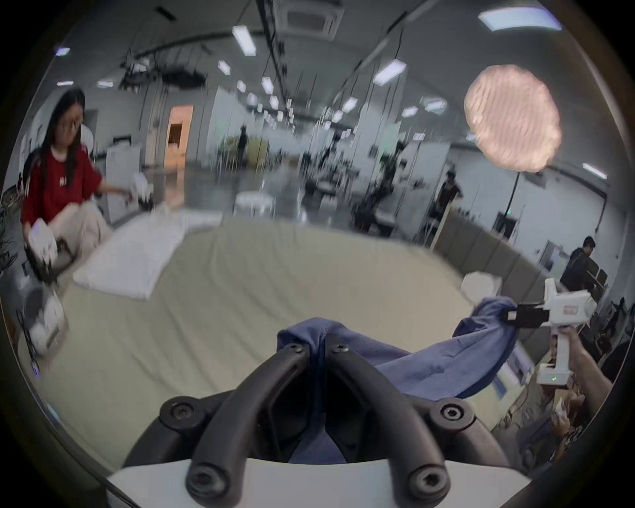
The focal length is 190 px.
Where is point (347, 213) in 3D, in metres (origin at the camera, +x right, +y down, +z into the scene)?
(0.595, -0.835, 3.684)

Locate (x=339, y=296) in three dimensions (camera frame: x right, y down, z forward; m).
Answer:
(0.069, 0.136, 0.597)

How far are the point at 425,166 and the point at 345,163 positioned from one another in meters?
1.79

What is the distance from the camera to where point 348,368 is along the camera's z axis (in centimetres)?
7.2

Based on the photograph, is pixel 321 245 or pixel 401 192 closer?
pixel 321 245

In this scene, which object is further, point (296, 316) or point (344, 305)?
point (344, 305)

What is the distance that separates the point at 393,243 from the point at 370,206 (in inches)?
69.84

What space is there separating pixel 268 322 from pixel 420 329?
1.574 feet

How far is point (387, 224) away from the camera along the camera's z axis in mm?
2744

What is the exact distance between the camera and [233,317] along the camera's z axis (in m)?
0.42

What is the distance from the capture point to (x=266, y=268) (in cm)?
63.0

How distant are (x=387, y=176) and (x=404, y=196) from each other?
99.6 centimetres

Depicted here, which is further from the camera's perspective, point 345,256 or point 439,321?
point 345,256

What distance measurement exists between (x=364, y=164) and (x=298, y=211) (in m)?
3.67

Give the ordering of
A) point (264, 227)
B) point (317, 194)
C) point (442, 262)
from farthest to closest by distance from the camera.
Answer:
point (317, 194), point (442, 262), point (264, 227)

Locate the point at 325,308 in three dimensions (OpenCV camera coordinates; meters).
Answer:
(0.023, 0.158, 0.533)

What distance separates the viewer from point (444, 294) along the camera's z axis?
761 mm

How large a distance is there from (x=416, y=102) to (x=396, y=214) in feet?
19.94

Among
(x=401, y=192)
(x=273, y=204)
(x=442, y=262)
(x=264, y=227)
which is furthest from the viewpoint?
(x=401, y=192)

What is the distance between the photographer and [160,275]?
0.44 metres

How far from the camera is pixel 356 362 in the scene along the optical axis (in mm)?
75

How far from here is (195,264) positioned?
0.54 m

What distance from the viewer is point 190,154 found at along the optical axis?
16.490ft
